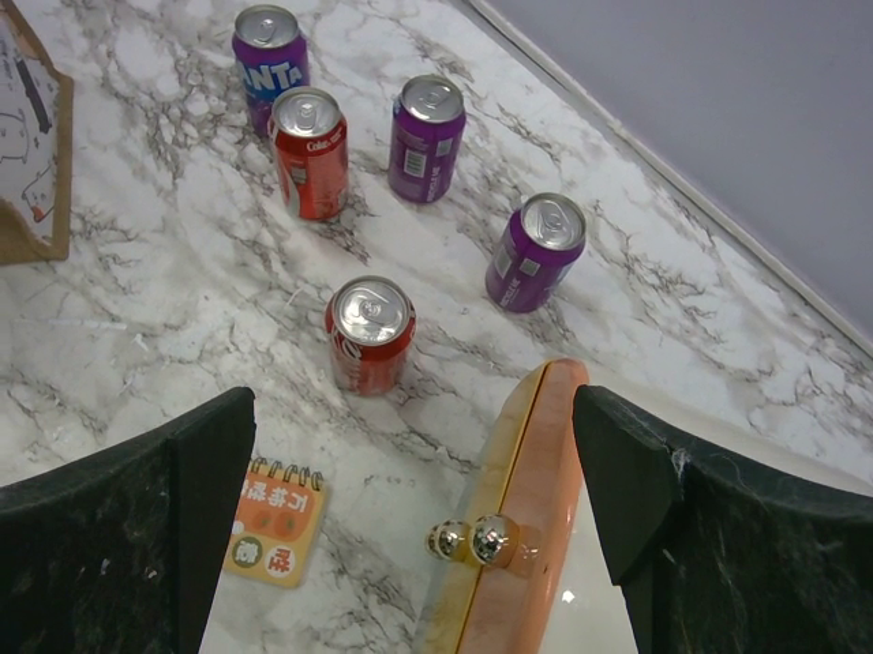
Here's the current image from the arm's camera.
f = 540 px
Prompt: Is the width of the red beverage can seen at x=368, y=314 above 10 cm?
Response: No

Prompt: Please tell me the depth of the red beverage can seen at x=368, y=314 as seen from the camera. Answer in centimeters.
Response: 37.1

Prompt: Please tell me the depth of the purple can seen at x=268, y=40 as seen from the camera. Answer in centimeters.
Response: 45.8

